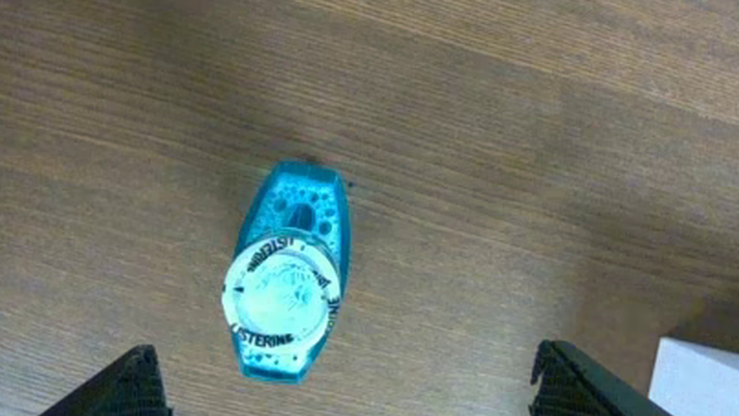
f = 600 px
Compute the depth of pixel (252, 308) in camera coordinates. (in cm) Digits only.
15.7
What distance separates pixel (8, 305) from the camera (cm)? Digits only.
31.8
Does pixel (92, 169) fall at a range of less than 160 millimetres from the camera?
No.
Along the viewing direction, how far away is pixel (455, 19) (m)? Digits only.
0.336
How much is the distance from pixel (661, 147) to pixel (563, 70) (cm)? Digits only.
7.3
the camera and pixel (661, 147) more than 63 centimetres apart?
No.
